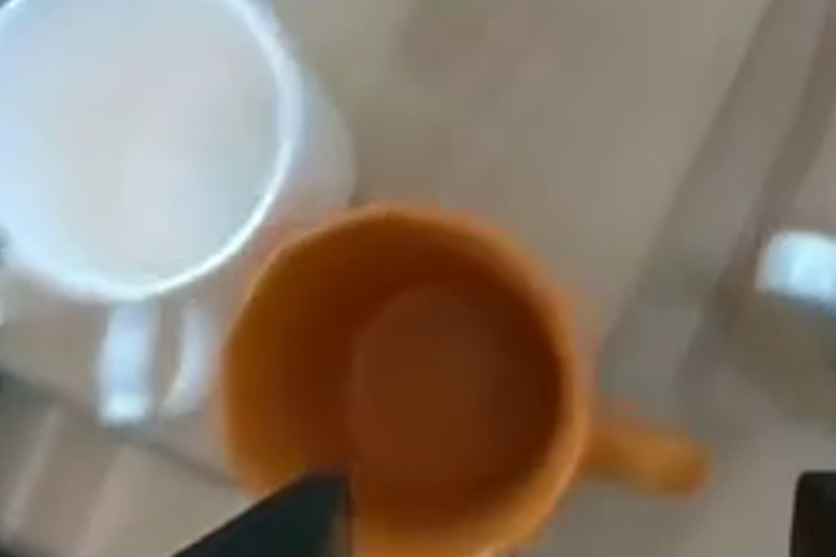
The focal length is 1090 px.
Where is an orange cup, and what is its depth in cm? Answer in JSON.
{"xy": [411, 384], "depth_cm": 31.9}
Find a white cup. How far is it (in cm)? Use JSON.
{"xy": [122, 112], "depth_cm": 26.6}
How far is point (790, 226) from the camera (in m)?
0.38
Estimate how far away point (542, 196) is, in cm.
34.4
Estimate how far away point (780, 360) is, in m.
0.38
